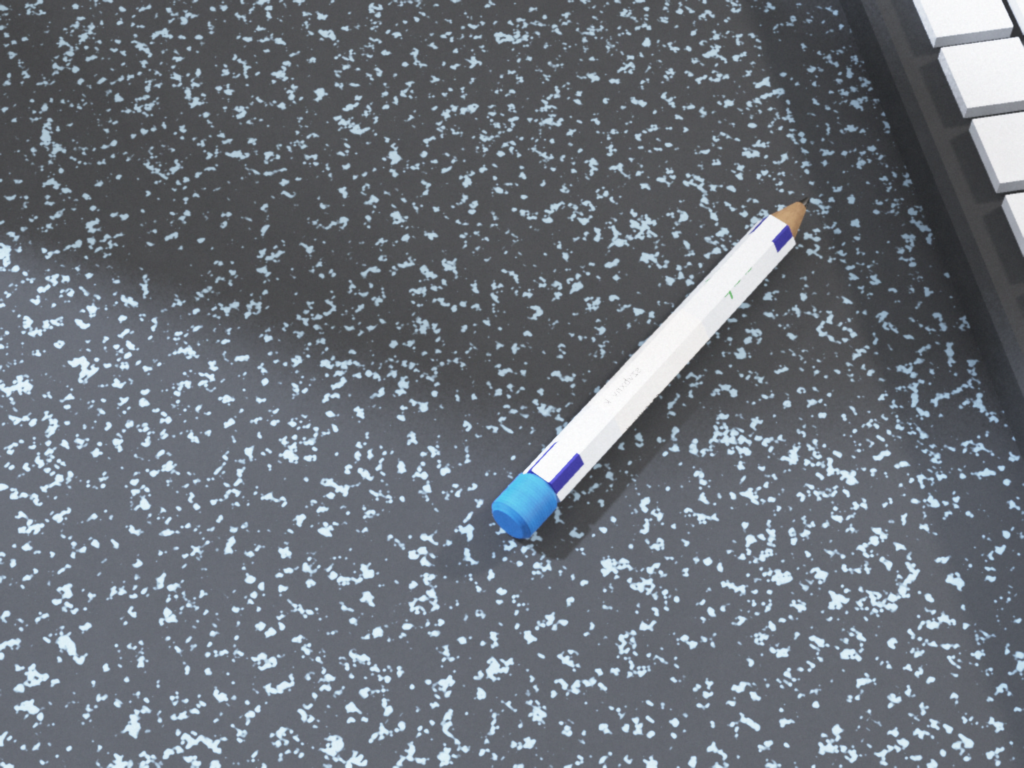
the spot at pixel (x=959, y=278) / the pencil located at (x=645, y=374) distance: 6.5 cm
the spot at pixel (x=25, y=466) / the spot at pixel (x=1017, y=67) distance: 20.4 cm
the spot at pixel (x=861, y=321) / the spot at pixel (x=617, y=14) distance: 9.1 cm
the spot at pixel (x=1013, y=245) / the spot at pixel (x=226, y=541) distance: 15.3 cm
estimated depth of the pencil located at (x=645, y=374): 31.8 cm
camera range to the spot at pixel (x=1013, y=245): 32.7 cm
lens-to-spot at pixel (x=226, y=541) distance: 30.8 cm
